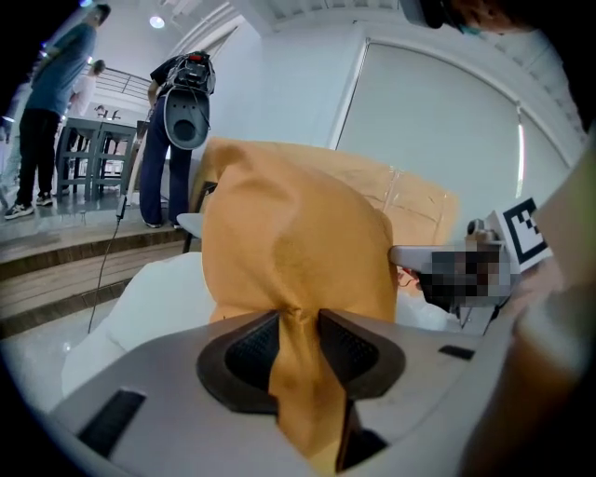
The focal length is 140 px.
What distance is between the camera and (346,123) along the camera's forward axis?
862mm

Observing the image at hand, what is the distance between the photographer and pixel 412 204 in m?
0.626

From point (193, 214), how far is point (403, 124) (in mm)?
1516

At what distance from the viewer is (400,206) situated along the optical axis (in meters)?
0.651

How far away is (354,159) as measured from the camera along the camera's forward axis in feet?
2.315

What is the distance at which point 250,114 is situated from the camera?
951mm

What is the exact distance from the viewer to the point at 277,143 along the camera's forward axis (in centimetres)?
85.8

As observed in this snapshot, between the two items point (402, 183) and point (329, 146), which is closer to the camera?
point (402, 183)

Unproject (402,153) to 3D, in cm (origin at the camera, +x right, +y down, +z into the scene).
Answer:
(72.9, -60.0, 76.8)

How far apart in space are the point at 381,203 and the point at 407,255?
664 mm

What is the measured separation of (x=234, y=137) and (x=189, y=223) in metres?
0.979

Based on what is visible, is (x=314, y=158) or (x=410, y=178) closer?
(x=410, y=178)

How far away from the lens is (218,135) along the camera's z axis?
1096 mm

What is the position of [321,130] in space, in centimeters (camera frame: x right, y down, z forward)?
(14.6, -70.2, 78.0)

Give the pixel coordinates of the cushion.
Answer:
(288,242)

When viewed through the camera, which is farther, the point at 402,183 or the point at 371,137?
the point at 371,137

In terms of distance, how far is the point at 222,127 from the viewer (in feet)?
3.529

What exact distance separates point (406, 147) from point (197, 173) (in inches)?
69.09
